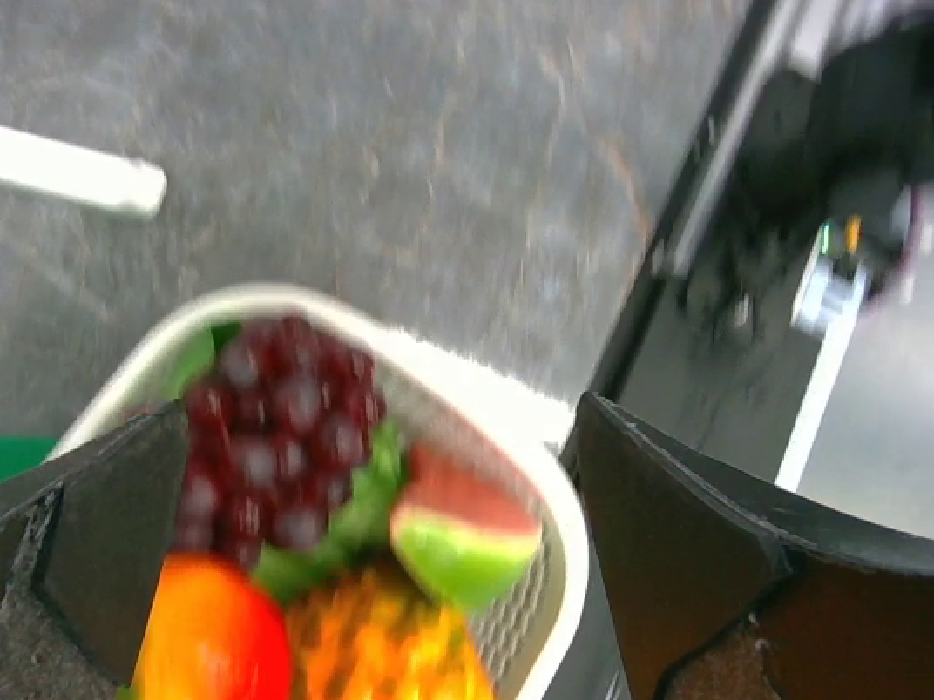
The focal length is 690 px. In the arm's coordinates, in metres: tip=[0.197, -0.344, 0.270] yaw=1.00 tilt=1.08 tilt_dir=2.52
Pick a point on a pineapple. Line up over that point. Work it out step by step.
Pineapple: at (389, 673)
Where the gripper would land: (354, 439)
Offset right in the picture: about 0.013 m
Offset up in the picture: about -0.085 m
Picture right, in the arm's axes = (cos(yaw), sin(yaw)) = (cos(1.00), sin(1.00)) = (0.540, 0.841)
Picture up, in the arm's axes = (-sin(yaw), cos(yaw)) = (-0.841, 0.540)
Move = offset right * picture right + offset up * picture up = 0.013 * (0.540, 0.841) + (-0.085) * (-0.841, 0.540) = (0.079, -0.035) m
Target = tip + move = (0.197, -0.344) + (0.079, -0.035) = (0.276, -0.379) m
Distance to move = sqrt(0.079^2 + (-0.035)^2) = 0.086 m
Lined up already (within 0.02 m)? 0.086 >= 0.02, so no
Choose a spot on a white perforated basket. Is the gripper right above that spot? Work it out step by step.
White perforated basket: at (525, 634)
Where the gripper would land: (354, 439)
Offset right in the picture: about 0.087 m
Offset up in the picture: about -0.091 m
Picture right, in the arm's axes = (cos(yaw), sin(yaw)) = (cos(1.00), sin(1.00)) = (0.540, 0.841)
Picture up, in the arm's axes = (-sin(yaw), cos(yaw)) = (-0.841, 0.540)
Move = offset right * picture right + offset up * picture up = 0.087 * (0.540, 0.841) + (-0.091) * (-0.841, 0.540) = (0.124, 0.024) m
Target = tip + move = (0.197, -0.344) + (0.124, 0.024) = (0.321, -0.320) m
Distance to move = sqrt(0.124^2 + 0.024^2) = 0.126 m
Lined up (within 0.02 m)? 0.126 >= 0.02, so no
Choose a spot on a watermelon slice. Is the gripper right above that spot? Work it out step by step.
Watermelon slice: at (467, 538)
Where the gripper would land: (354, 439)
Offset right in the picture: about 0.043 m
Offset up in the picture: about -0.037 m
Picture right, in the arm's axes = (cos(yaw), sin(yaw)) = (cos(1.00), sin(1.00)) = (0.540, 0.841)
Picture up, in the arm's axes = (-sin(yaw), cos(yaw)) = (-0.841, 0.540)
Move = offset right * picture right + offset up * picture up = 0.043 * (0.540, 0.841) + (-0.037) * (-0.841, 0.540) = (0.054, 0.016) m
Target = tip + move = (0.197, -0.344) + (0.054, 0.016) = (0.251, -0.328) m
Distance to move = sqrt(0.054^2 + 0.016^2) = 0.056 m
Lined up (within 0.02 m)? 0.056 >= 0.02, so no
